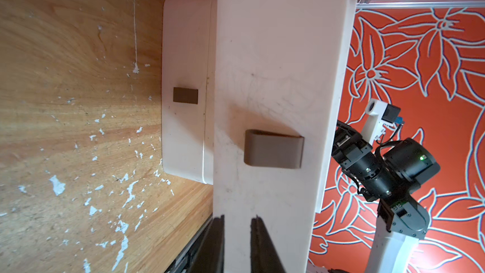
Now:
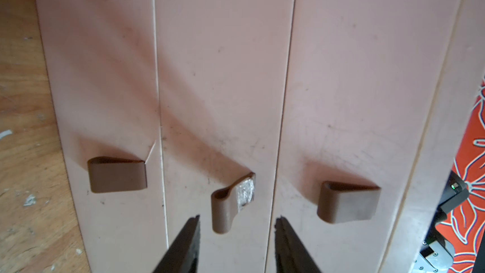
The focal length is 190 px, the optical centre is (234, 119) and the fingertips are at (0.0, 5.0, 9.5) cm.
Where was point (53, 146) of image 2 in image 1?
[159, 78]
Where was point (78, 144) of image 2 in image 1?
[169, 79]
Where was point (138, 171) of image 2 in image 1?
[194, 93]
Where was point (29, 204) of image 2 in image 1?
[149, 99]
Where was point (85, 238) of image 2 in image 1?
[163, 133]
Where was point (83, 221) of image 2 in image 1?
[164, 122]
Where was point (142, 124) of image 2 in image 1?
[200, 71]
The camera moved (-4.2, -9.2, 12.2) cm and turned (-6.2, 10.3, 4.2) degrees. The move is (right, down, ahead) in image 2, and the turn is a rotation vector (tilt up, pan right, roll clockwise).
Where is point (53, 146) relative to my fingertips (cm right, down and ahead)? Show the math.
In image 1: (159, 78)
Lens distortion: small, but non-square pixels can throw off triangulation
Depth ≈ 12.8 cm
Right of the camera = (x − centre x) × depth / focal length = (53 − 234) × 12.8 / 190 = -12.2 cm
Down from the camera = (y − centre y) × depth / focal length = (146 − 119) × 12.8 / 190 = 1.8 cm
From the fingertips = (right, down, depth) − fingertips = (-12.2, 1.8, 12.8) − (0.0, 5.0, 9.5) = (-12.2, -3.2, 3.3) cm
Is that point where the fingertips would close? no
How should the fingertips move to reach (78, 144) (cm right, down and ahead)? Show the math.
In image 1: (169, 79)
Lens distortion: small, but non-square pixels can throw off triangulation
Depth ≈ 12.9 cm
Right of the camera = (x − centre x) × depth / focal length = (78 − 234) × 12.9 / 190 = -10.6 cm
Down from the camera = (y − centre y) × depth / focal length = (144 − 119) × 12.9 / 190 = 1.7 cm
From the fingertips = (right, down, depth) − fingertips = (-10.6, 1.7, 12.9) − (0.0, 5.0, 9.5) = (-10.6, -3.3, 3.4) cm
Is that point where the fingertips would close? no
